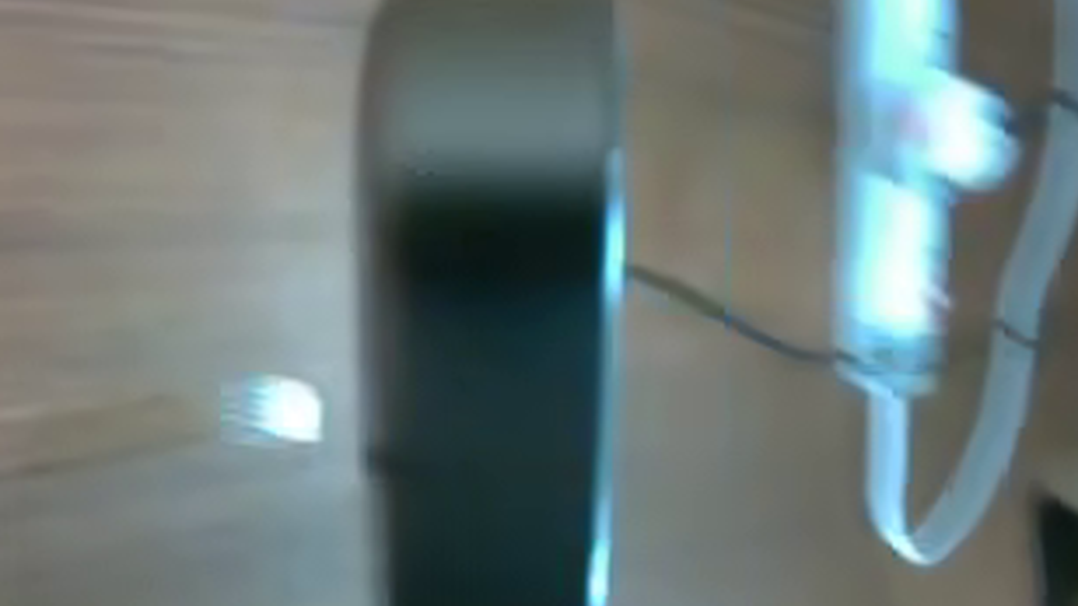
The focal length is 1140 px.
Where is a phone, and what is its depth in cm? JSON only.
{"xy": [498, 478], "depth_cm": 5.0}
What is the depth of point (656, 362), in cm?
45.9
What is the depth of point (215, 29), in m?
0.306
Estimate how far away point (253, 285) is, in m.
0.322
